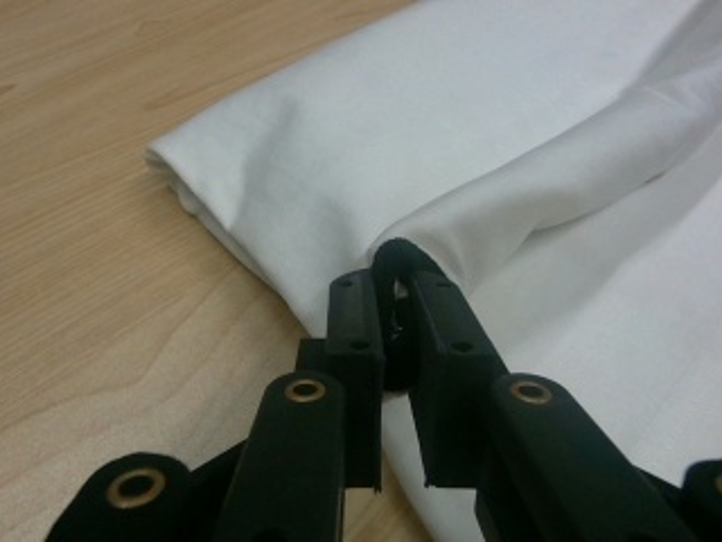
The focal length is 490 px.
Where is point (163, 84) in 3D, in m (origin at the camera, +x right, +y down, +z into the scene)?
(-0.091, -0.085, 0.220)

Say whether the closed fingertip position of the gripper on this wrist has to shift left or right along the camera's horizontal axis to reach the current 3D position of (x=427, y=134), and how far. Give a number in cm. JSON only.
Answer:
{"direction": "right", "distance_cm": 2.0}

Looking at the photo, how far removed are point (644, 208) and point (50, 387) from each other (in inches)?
8.21

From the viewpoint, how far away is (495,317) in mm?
153

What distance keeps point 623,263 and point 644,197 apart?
0.033m

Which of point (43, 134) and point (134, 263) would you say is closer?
point (134, 263)

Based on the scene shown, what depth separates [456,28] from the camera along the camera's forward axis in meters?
0.237

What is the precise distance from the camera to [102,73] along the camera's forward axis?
22.2cm

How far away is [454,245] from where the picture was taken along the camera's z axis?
0.458 ft

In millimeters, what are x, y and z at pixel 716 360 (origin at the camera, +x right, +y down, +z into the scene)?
(110, 28, 155)

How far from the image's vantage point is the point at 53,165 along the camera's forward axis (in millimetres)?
186

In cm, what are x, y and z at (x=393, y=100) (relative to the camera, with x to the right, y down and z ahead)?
(1.3, -6.9, 19.8)

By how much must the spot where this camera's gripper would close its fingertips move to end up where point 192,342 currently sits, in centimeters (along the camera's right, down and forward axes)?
(-5.6, 1.4, 3.3)

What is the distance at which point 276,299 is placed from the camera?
0.518 feet

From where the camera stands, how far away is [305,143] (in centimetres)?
17.8

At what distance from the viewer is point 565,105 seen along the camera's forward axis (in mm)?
209

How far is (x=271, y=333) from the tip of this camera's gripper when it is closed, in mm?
50

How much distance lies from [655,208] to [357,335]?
158mm

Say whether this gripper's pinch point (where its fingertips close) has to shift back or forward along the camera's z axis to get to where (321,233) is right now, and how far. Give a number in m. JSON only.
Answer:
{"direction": "forward", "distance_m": 0.045}

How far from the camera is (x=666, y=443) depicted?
0.137 meters

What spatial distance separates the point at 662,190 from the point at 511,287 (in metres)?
0.082

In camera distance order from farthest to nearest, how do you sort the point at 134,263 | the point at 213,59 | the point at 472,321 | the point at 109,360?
the point at 213,59, the point at 134,263, the point at 109,360, the point at 472,321

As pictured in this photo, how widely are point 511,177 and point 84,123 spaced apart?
17.4 centimetres

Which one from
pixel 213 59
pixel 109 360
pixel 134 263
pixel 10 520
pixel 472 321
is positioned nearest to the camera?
pixel 472 321

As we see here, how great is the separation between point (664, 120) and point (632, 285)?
67 millimetres

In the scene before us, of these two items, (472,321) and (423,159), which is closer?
(472,321)

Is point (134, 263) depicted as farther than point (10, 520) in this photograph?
Yes
